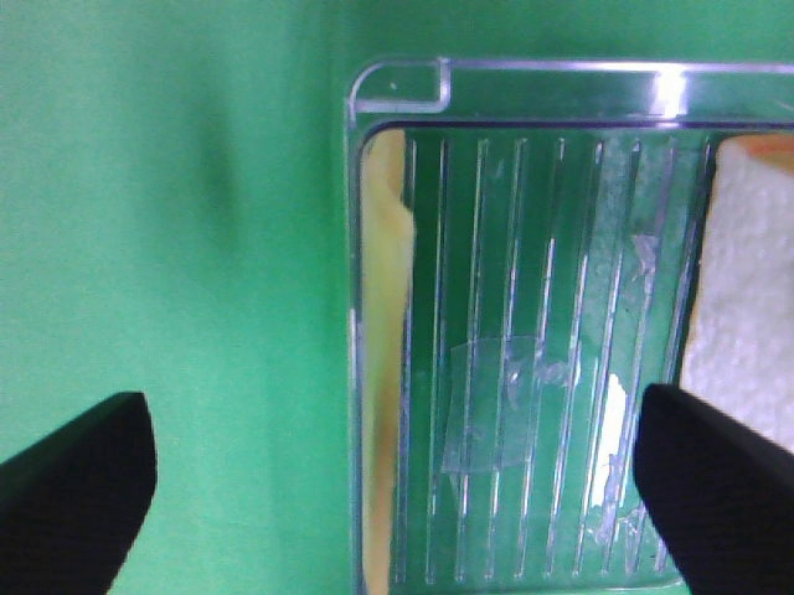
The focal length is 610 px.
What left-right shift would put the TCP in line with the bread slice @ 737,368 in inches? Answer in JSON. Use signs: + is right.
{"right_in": 3.8}
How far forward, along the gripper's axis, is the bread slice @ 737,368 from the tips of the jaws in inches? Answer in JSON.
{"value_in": 1.9}
